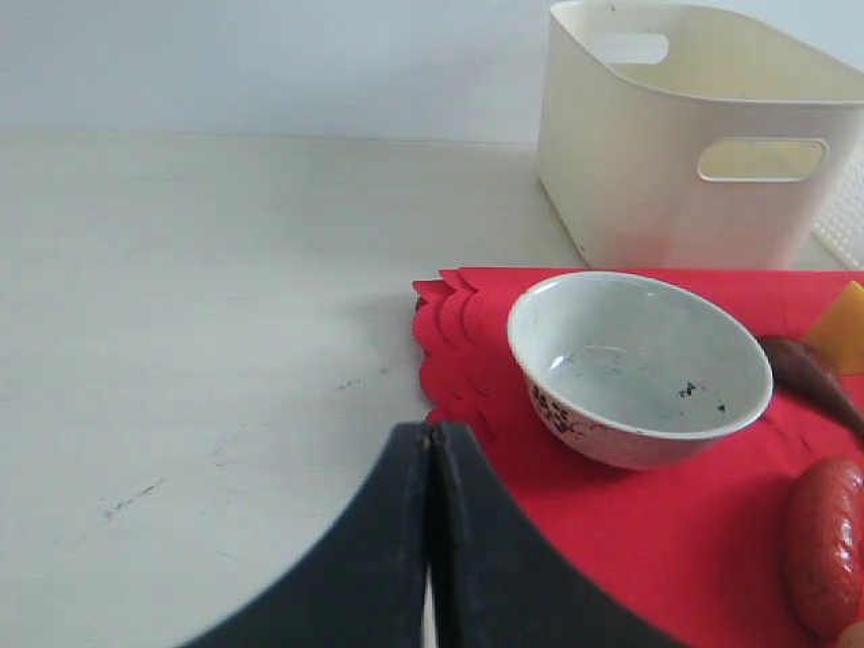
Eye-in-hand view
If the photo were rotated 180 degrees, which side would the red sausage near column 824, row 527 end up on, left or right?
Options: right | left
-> left
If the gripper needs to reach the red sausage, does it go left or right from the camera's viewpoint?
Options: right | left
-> right
